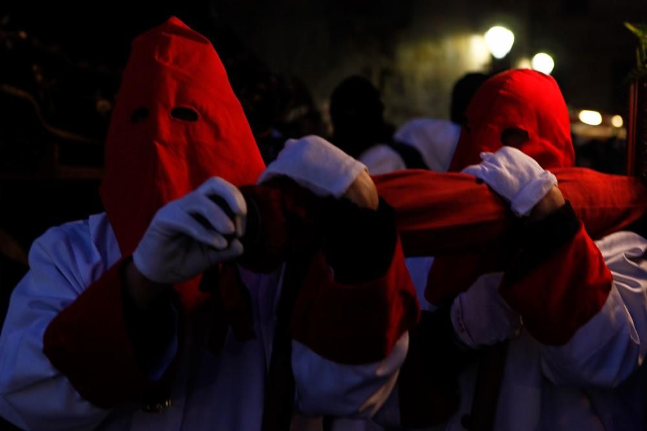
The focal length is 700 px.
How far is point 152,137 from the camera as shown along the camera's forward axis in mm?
1779

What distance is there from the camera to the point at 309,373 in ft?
5.18

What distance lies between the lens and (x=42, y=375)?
5.33ft

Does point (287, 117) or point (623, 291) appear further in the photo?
point (287, 117)

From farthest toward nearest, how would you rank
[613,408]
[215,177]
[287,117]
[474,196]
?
[287,117]
[613,408]
[474,196]
[215,177]

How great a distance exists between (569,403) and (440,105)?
29.3ft

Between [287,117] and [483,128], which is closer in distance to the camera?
[483,128]

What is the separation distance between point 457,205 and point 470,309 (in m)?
0.36

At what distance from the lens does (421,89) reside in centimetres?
1038

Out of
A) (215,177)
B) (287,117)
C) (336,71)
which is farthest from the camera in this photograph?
(336,71)

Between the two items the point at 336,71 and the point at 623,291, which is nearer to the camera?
the point at 623,291

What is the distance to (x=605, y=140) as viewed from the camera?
9.45m

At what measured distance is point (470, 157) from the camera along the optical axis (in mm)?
2129

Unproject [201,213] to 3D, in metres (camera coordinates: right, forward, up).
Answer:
(-0.24, 1.36, 0.00)

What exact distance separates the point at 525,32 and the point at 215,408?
11515 mm

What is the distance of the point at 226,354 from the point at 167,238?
0.59m

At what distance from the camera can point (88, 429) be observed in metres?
1.75

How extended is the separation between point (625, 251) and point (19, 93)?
3.35m

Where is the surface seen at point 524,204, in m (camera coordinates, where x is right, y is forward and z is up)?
(0.47, 1.64, 0.03)

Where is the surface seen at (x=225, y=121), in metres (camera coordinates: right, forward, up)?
(-0.26, 1.86, 0.25)

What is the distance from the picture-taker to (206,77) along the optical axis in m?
1.93

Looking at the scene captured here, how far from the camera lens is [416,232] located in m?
1.67

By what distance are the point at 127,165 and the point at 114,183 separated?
0.07m
